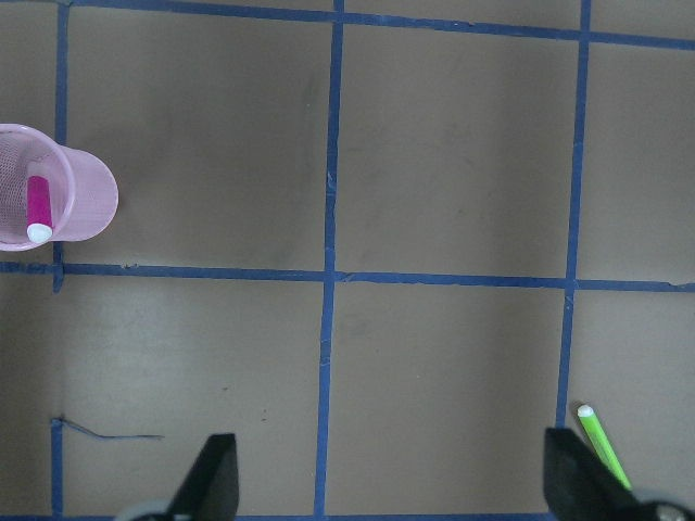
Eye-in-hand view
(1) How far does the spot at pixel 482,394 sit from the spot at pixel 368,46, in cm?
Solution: Approximately 35.2 cm
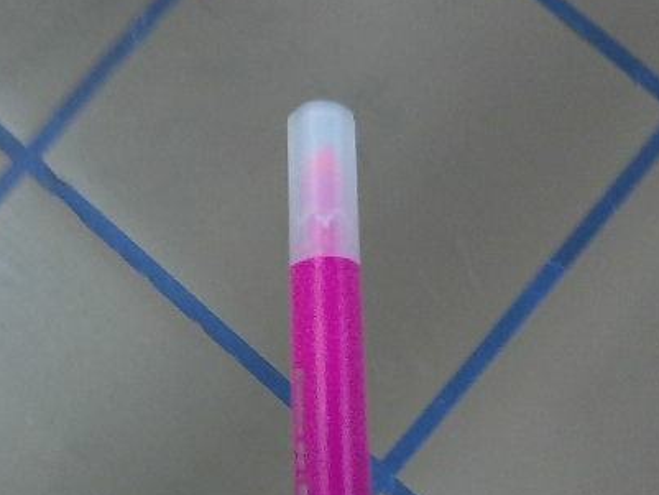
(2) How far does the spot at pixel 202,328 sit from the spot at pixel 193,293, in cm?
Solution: Approximately 1.8 cm
